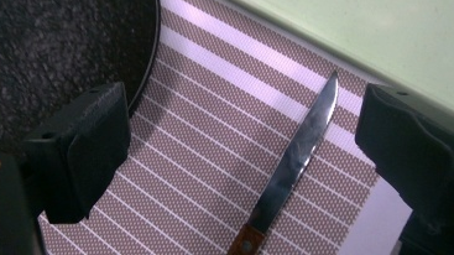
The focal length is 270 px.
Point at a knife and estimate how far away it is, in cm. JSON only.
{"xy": [296, 163], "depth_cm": 16.0}
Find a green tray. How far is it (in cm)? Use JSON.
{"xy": [358, 14], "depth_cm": 17.4}
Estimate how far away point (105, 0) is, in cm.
18.4
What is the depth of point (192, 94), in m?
0.178
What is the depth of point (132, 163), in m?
0.173
